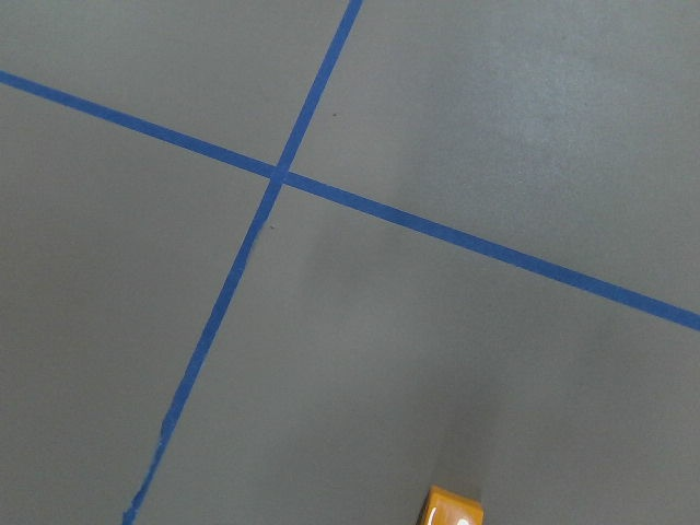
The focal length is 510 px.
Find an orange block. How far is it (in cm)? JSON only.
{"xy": [450, 509], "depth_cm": 29.7}
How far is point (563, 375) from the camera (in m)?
0.32
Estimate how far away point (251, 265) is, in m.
0.36
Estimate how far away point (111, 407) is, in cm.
35.7
